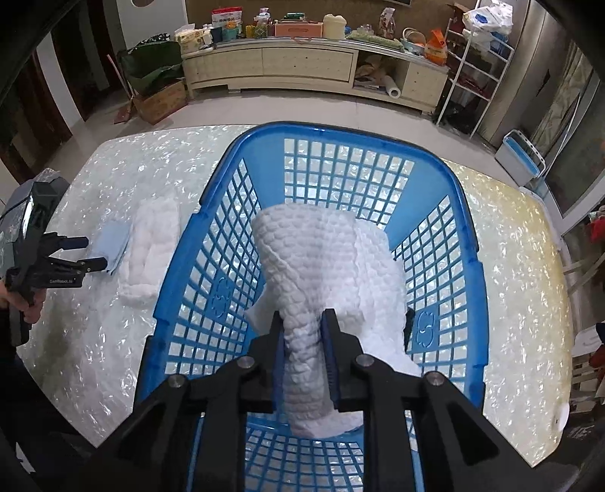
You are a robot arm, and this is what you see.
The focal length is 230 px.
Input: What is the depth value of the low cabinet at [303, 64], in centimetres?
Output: approx. 104.9 centimetres
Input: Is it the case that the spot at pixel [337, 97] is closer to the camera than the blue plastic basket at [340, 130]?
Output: no
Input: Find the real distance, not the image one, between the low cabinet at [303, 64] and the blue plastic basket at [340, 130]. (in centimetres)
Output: approx. 139.5 centimetres
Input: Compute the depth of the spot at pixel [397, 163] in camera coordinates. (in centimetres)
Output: approx. 17.3 centimetres
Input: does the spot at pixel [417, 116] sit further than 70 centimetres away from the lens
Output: yes
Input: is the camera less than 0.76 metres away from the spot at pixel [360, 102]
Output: no
